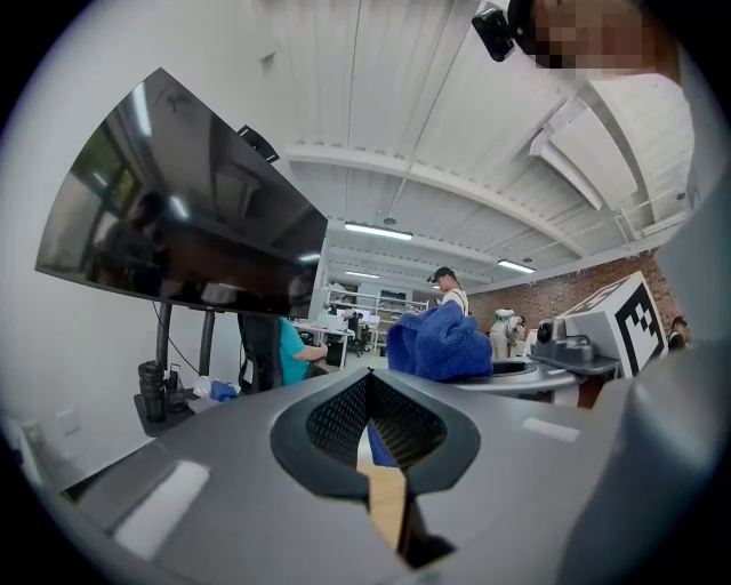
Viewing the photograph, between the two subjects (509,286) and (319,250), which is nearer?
(319,250)

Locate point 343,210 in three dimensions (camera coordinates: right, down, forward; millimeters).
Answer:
(-479, -1434, 3107)

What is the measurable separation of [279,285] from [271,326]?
330mm

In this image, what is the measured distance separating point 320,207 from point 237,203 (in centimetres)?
278.0

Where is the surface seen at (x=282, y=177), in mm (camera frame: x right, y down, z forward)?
(-452, -573, 767)

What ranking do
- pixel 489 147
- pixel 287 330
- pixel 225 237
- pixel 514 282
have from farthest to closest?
pixel 514 282 > pixel 489 147 > pixel 287 330 > pixel 225 237

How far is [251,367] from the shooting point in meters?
1.01

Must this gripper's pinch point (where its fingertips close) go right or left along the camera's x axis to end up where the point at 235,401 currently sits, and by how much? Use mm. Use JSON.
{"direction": "left", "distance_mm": 61}

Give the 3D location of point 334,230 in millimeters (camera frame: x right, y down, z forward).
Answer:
(-737, -1201, 3566)

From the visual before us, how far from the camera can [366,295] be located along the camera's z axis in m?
4.47

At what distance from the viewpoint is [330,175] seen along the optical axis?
2251 mm

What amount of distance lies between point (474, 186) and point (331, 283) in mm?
3820

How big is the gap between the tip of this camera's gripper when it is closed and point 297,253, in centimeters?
97.7

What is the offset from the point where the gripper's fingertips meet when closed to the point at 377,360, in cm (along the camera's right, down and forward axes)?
(22.1, 182.2, 400.2)

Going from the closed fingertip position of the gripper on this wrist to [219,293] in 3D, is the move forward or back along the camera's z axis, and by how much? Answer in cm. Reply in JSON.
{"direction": "forward", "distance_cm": 44.4}

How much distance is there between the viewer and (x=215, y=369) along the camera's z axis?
1.07m

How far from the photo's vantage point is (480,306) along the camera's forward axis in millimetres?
4565

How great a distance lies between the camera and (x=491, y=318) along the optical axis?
414.4 cm

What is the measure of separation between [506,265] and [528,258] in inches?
21.48

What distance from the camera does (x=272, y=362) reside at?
98.6 centimetres

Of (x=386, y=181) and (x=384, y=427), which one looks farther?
(x=386, y=181)

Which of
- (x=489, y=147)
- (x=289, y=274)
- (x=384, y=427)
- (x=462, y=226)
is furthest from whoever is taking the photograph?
(x=462, y=226)

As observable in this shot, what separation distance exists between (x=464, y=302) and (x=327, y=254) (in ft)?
11.56

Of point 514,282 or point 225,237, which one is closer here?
point 225,237

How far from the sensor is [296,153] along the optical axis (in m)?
1.68

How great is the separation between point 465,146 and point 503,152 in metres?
0.45

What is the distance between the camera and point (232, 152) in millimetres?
487
